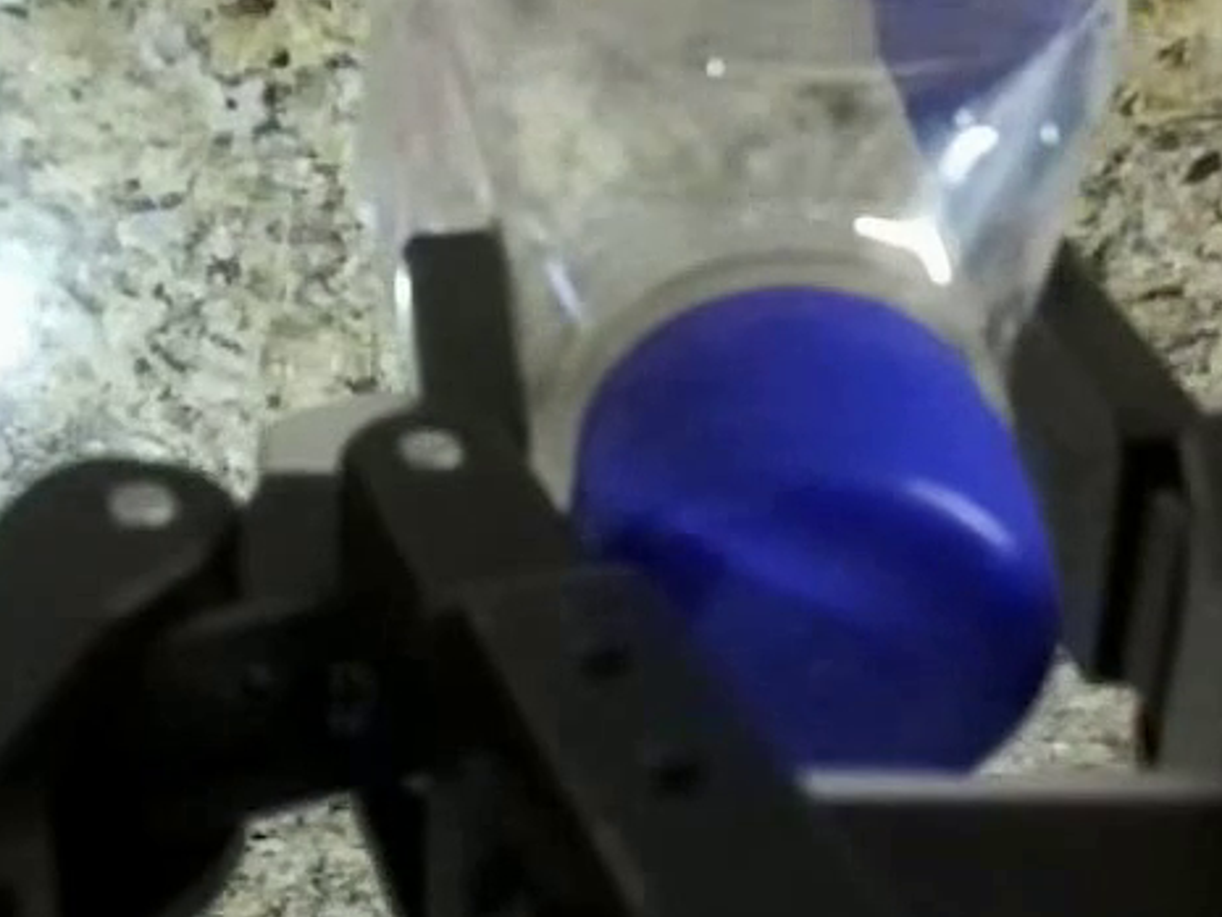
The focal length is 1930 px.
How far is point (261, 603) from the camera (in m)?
0.117
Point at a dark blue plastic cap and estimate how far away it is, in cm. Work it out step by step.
Pixel: (805, 487)
Edges: (658, 328), (1023, 713)
Apparent span = sqrt((1023 - 658)^2 + (713 - 328)^2) = 531 px
Real span: about 3.4 cm
Depth = focal length * real span / apparent span = 1930 * 3.4 / 531 = 12.4 cm
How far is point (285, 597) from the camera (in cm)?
11.8
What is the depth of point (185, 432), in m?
0.423
